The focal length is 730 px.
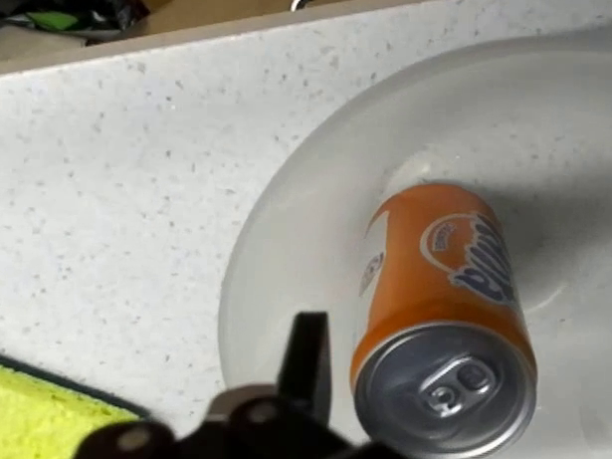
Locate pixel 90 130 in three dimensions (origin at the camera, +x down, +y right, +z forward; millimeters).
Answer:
(-38, -84, 298)

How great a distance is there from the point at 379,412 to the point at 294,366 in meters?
0.088

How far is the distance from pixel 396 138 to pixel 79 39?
0.520 meters

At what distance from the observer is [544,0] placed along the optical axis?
0.849ft

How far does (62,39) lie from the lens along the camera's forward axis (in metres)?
0.733

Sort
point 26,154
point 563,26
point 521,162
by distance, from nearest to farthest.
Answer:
point 563,26, point 521,162, point 26,154

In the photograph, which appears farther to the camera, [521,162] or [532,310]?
[532,310]

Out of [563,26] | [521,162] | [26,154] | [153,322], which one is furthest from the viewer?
[153,322]

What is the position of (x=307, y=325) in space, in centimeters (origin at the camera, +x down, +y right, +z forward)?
(2.0, 0.1, 14.9)

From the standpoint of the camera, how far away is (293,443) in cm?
10.5

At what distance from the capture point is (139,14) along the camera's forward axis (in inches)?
26.46

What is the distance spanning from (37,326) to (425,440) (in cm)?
20.1

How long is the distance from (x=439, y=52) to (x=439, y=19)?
0.012m

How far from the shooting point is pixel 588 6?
25.8cm

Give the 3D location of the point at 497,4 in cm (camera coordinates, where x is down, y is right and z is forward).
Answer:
(-8.2, 7.0, 26.1)

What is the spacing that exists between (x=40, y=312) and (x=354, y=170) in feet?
0.514

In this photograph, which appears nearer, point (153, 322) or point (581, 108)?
point (581, 108)

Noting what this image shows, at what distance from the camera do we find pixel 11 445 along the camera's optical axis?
1.142ft

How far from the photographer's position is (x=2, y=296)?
0.336 meters

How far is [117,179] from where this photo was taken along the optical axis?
30.6 centimetres

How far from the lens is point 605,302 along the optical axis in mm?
308

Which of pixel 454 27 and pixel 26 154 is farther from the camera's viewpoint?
pixel 26 154

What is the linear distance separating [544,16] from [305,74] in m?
0.092
